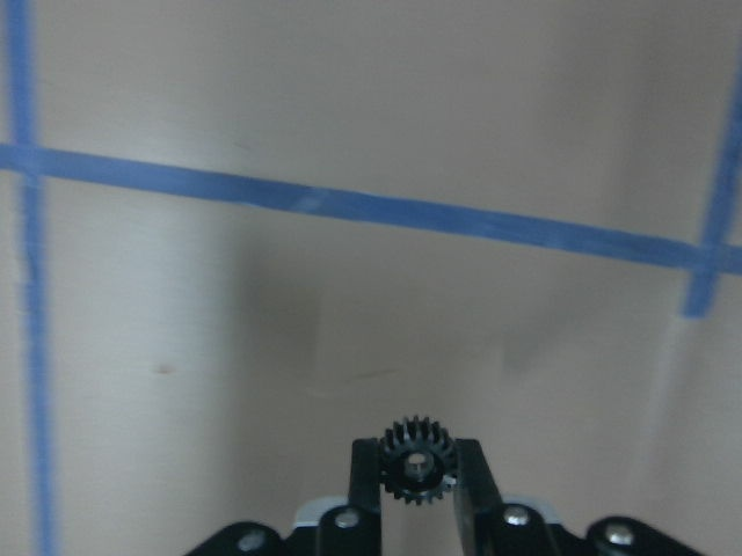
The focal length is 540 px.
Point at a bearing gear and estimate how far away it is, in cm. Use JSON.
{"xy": [419, 448], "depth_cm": 14.6}
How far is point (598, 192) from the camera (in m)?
0.185
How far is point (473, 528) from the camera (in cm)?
10.9
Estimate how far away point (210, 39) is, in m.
0.181
